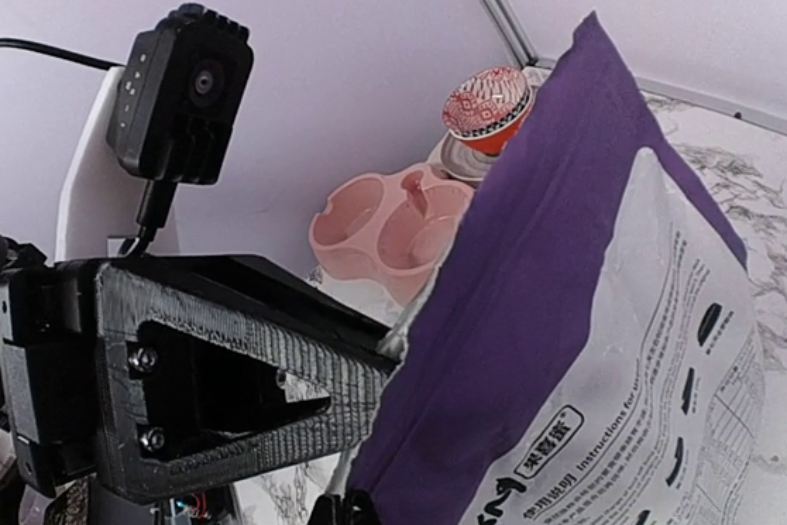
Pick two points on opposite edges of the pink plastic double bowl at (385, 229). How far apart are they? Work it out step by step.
Actual size ≈ 16.5 cm
Edge pixels: (358, 278), (415, 165)
Apparent size = √((415 − 358)² + (278 − 165)²) = 127 px
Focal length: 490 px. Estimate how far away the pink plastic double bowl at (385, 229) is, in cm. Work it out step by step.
Distance = focal length × actual size / apparent size = 490 × 16.5 / 127 = 63.7 cm
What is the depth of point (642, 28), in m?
0.461
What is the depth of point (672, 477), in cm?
14.4
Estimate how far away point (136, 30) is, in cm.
53.9
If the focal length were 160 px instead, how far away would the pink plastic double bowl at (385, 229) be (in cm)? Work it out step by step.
Distance = focal length × actual size / apparent size = 160 × 16.5 / 127 = 20.8 cm
